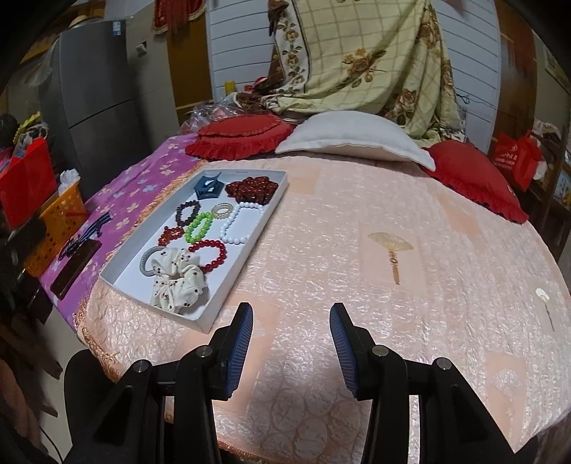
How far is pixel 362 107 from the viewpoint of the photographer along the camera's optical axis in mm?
763

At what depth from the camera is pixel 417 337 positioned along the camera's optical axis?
20.7 centimetres

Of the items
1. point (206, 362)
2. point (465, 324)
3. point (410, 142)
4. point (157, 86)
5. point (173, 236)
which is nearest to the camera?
point (206, 362)

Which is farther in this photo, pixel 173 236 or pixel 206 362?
pixel 173 236

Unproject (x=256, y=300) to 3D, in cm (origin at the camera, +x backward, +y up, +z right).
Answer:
(-25.6, -5.5, -3.6)

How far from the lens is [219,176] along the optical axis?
46.2 centimetres

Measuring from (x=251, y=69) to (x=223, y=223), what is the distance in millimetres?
1205

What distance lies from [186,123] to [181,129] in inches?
1.80

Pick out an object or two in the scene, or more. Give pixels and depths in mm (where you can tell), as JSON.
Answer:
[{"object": "white pillow", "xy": [353, 137], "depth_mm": 494}, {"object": "cream dotted scrunchie", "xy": [177, 282], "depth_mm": 235}, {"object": "green bead bracelet", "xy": [207, 217]}, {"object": "grey coil tie", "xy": [143, 263]}, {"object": "shallow white tray", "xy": [248, 250], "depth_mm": 299}, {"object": "white bead string", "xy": [232, 218]}]

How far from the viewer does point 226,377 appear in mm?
67

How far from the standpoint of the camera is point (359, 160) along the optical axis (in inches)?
21.67

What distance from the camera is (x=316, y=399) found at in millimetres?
174

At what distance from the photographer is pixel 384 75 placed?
0.66 meters

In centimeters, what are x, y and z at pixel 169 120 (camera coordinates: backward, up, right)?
(-129.0, 103.1, -90.8)

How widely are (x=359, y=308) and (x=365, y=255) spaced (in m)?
0.09

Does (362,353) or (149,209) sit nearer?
(362,353)

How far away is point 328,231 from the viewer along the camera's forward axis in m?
0.34

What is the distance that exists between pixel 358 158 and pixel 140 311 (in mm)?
621
